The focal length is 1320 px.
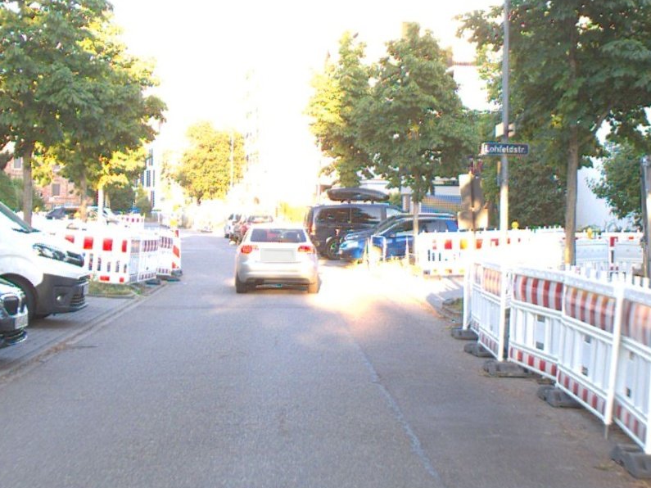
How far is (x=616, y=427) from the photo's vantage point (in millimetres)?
10316

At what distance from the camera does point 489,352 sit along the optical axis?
51.3ft

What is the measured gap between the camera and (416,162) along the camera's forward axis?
129ft

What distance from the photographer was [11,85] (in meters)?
24.7

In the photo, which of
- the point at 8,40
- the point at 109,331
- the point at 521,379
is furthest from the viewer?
the point at 8,40

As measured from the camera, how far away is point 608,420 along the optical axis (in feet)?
33.8

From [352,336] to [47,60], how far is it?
11373 mm

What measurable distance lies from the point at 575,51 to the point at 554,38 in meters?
0.83

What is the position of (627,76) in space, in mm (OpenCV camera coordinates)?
(5023, -2653, 21949)

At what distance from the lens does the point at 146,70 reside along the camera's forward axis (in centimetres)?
3883

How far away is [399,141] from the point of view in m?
41.6

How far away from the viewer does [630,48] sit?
2146cm

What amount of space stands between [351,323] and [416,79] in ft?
67.8

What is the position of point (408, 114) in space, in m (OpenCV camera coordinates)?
(2.48, -3.72, 39.81)

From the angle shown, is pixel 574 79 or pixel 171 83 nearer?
pixel 574 79

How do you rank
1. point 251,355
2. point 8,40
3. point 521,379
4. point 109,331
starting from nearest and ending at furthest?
point 521,379 → point 251,355 → point 109,331 → point 8,40

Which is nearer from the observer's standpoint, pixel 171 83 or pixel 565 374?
pixel 565 374

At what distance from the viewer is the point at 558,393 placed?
11.6m

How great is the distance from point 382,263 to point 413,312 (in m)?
17.8

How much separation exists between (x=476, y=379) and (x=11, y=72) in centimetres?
1465

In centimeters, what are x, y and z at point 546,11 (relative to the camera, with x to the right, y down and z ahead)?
(386, -388, 2303)

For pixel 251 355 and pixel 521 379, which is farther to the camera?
pixel 251 355

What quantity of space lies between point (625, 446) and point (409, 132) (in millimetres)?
32341
